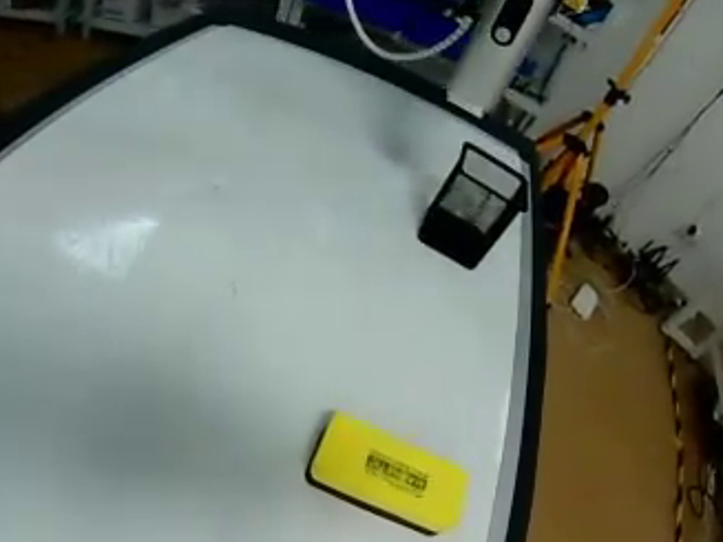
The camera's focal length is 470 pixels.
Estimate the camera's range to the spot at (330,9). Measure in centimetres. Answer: 180.5cm
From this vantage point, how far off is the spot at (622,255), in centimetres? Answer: 245.8cm
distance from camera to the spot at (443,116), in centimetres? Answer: 74.8cm
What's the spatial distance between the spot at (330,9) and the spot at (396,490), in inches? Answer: 78.9in
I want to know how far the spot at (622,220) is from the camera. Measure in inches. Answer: 98.9in
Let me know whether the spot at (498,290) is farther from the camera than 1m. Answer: no
